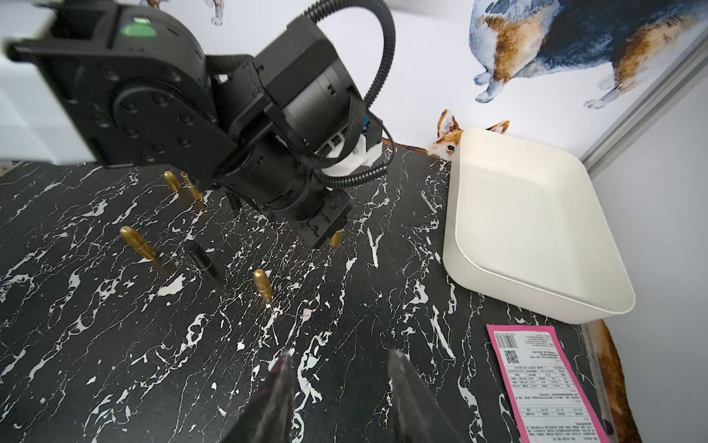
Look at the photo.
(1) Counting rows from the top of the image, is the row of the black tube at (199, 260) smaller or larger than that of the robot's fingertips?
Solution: Smaller.
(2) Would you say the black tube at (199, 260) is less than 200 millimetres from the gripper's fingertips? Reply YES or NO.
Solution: NO.
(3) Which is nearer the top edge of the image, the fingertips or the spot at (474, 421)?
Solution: The fingertips.
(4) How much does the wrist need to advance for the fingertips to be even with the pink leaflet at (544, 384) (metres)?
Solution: 0.156 metres.
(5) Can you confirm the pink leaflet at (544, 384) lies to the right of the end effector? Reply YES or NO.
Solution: YES.
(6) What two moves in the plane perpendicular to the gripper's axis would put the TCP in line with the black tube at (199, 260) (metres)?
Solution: 0.212 metres to the left, 0.118 metres down.
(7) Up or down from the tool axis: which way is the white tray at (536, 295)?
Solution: Down.
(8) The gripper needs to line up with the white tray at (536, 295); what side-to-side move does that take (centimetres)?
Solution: 27.8 centimetres to the right.
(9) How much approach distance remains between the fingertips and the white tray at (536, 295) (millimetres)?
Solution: 218 millimetres.
